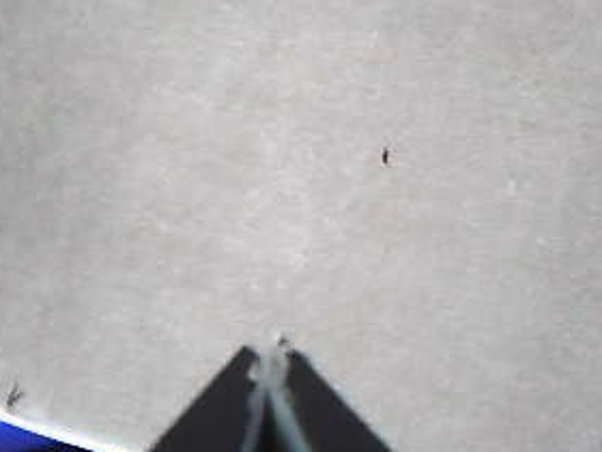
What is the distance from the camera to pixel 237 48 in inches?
15.02

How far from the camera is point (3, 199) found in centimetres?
37.8

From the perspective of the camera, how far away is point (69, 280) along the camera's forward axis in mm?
365

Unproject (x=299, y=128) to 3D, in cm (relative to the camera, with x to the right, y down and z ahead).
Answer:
(0.0, -3.8, 36.9)

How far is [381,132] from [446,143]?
0.024 m

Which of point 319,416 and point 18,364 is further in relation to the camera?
point 18,364

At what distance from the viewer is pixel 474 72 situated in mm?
365

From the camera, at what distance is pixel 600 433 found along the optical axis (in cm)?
32.5

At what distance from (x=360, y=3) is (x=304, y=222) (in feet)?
0.302

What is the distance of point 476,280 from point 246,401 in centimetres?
24.4

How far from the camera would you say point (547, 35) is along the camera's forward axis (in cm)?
36.5

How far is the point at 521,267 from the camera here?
34.3cm

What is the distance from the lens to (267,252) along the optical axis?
358mm

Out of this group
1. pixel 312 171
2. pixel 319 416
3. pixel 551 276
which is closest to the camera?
pixel 319 416

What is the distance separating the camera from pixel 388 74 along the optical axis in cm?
37.0

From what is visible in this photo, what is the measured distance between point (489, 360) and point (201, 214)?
11.8cm

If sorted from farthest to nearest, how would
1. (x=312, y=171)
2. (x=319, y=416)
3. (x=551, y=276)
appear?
(x=312, y=171) > (x=551, y=276) > (x=319, y=416)

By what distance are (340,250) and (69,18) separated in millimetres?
151

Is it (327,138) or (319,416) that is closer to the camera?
(319,416)

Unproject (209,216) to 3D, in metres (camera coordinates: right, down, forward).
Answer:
(-0.035, -0.004, 0.365)

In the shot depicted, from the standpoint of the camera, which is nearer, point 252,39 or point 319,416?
point 319,416

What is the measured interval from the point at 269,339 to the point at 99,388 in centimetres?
6.4

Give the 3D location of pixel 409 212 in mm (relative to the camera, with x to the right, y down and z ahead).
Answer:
(40, -5, 355)
